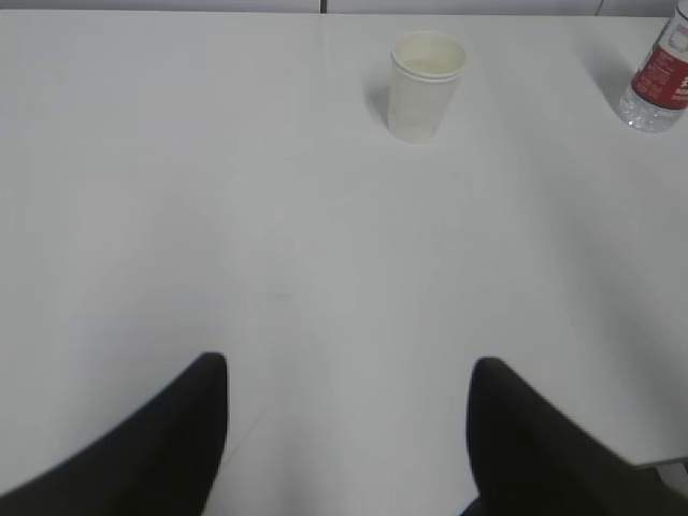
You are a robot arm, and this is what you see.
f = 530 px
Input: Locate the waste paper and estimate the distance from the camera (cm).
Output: I don't see any waste paper in this image.
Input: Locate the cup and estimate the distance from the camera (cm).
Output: column 426, row 86, 47.7 centimetres
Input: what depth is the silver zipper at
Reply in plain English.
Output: This photo doesn't show any silver zipper.
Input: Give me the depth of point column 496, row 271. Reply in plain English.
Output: The depth is 43.8 centimetres.
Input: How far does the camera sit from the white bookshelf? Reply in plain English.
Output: There isn't a white bookshelf in this view.
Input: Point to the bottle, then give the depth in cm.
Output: column 658, row 86, 53.1 centimetres
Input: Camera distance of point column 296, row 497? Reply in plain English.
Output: Point column 296, row 497 sits about 32.0 centimetres away.
